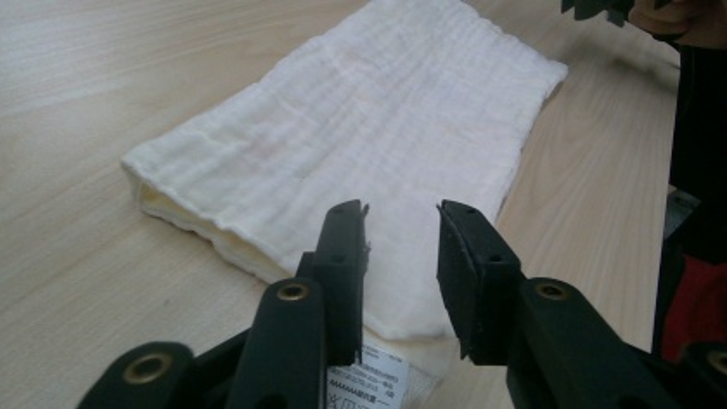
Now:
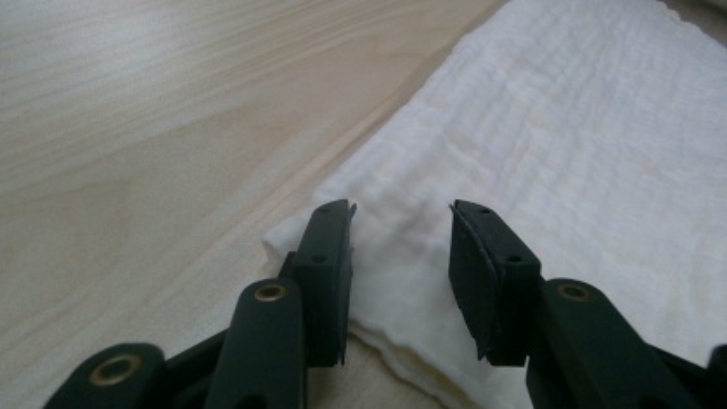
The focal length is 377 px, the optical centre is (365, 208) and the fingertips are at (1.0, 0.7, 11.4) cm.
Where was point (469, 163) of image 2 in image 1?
[298, 116]
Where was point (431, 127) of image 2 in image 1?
[268, 90]
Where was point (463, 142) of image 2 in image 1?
[293, 101]
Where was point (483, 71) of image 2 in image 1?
[318, 59]
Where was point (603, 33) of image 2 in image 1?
[432, 39]
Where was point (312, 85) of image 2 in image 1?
[184, 75]
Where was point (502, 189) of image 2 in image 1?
[325, 135]
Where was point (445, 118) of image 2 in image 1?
[279, 84]
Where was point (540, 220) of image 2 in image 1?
[354, 160]
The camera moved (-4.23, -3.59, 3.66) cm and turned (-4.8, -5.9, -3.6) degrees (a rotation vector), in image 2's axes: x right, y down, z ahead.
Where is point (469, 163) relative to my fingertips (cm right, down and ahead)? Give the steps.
Same point in image 1: (298, 116)
Lens distortion: small
Without the rotation = (298, 116) rotated by (4.8, 5.9, 3.6) degrees = (343, 80)
Disparity in x = 343 - 469 = -126 px
Pixels from centre = 343 - 365 = -22 px
Depth = (focal length * move right - pixels from centre * move ahead) / disparity = (377 * (-4.23) - (-22) * 3.66) / (-126) = (-1594.71 - (-80.52)) / (-126) = -1514.19 / (-126) = 12.0 cm
Right of the camera = (x - centre x) * depth / focal length = (469 - 365) * 12.0 / 377 = 3.3 cm
Down from the camera = (y - centre y) * depth / focal length = (163 - 208) * 12.0 / 377 = -1.4 cm
Offset = (right, down, depth) - fingertips = (3.3, -1.4, 12.0) - (1.0, 0.7, 11.4) = (2.3, -2.1, 0.6) cm
Between the fingers? no
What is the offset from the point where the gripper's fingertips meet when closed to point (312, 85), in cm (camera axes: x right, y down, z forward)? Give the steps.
Same point in image 1: (184, 75)
Lens distortion: small
Without the rotation = (184, 75) rotated by (4.8, 5.9, 3.6) degrees = (234, 35)
Disparity in x = 234 - 312 = -78 px
Pixels from centre = 234 - 365 = -131 px
Depth = (focal length * move right - pixels from centre * move ahead) / disparity = (377 * (-4.23) - (-131) * 3.66) / (-78) = (-1594.71 - (-479.46)) / (-78) = -1115.25 / (-78) = 14.3 cm
Right of the camera = (x - centre x) * depth / focal length = (312 - 365) * 14.3 / 377 = -2.0 cm
Down from the camera = (y - centre y) * depth / focal length = (85 - 208) * 14.3 / 377 = -4.7 cm
Offset = (right, down, depth) - fingertips = (-2.0, -4.7, 14.3) - (1.0, 0.7, 11.4) = (-3.0, -5.4, 2.9) cm
Between the fingers? no
